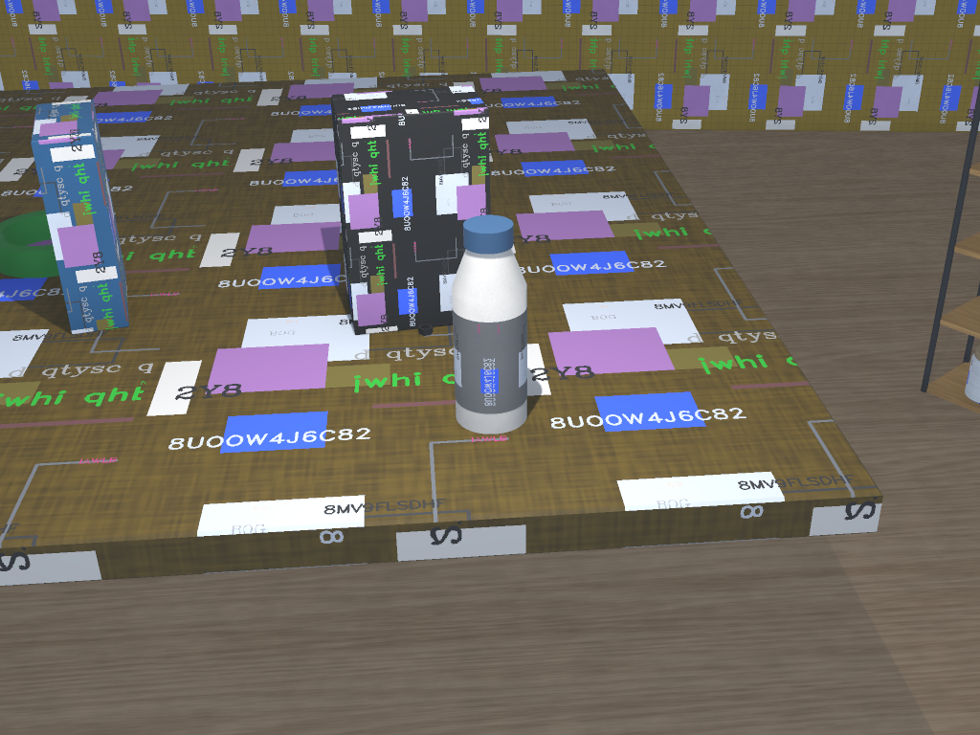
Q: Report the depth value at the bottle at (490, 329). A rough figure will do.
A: 0.69m or so.
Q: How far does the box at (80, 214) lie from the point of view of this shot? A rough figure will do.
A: Close to 0.82m.
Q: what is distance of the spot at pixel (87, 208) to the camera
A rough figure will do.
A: 0.82m or so.
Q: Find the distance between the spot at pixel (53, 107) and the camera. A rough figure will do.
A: About 0.86m from the camera.
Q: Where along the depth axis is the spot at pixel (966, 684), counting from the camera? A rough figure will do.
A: Roughly 1.71m from the viewpoint.
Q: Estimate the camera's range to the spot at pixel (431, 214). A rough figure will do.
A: I'd estimate 0.82m.
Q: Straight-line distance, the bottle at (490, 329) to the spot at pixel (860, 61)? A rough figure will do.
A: 3.65m or so.
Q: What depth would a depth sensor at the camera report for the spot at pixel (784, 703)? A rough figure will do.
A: Somewhere near 1.68m.
